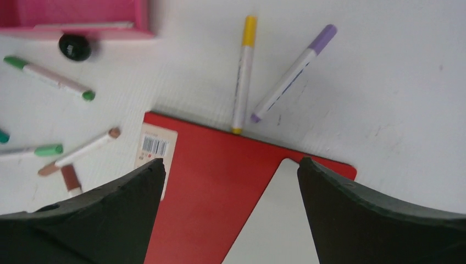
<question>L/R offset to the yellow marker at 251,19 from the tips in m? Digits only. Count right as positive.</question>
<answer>0.020</answer>
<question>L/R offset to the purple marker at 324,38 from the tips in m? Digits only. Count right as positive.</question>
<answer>0.092</answer>
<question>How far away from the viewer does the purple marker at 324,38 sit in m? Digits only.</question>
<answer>0.236</answer>
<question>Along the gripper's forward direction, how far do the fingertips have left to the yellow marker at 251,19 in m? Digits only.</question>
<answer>0.164</answer>
